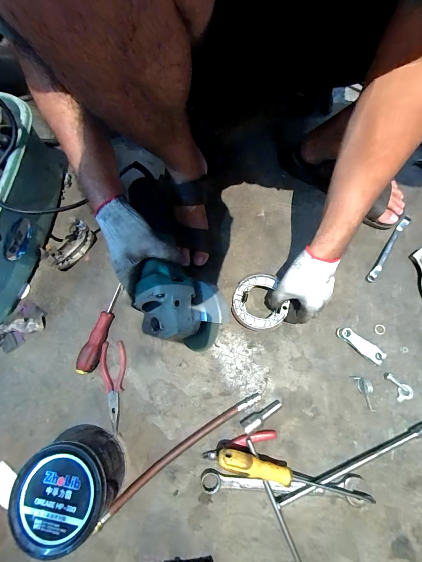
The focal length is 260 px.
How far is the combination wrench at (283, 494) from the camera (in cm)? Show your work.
Edges: (200, 483), (359, 490)
Actual span across the view ≈ 25.4 cm
Span in the image = √((359 - 200)² + (490 - 483)²) = 159 px
Depth = focal length · actual span / span in the image = 260 · 25.4 / 159 = 41.5 cm
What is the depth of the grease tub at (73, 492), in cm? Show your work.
Edges: (106, 430), (22, 552)
Actual span across the view ≈ 21.9 cm
Span in the image = √((106 - 22)² + (552 - 430)²) = 148 px
Depth = focal length · actual span / span in the image = 260 · 21.9 / 148 = 38.5 cm
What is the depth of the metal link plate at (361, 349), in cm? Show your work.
Edges: (336, 329), (383, 361)
Actual span across the view ≈ 10.0 cm
Span in the image = √((383 - 336)² + (361 - 329)²) = 57 px
Depth = focal length · actual span / span in the image = 260 · 10.0 / 57 = 45.6 cm
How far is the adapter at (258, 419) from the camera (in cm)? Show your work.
Edges: (242, 429), (281, 402)
Actual span across the view ≈ 7.9 cm
Span in the image = √((281 - 242)² + (429 - 402)²) = 47 px
Depth = focal length · actual span / span in the image = 260 · 7.9 / 47 = 43.7 cm
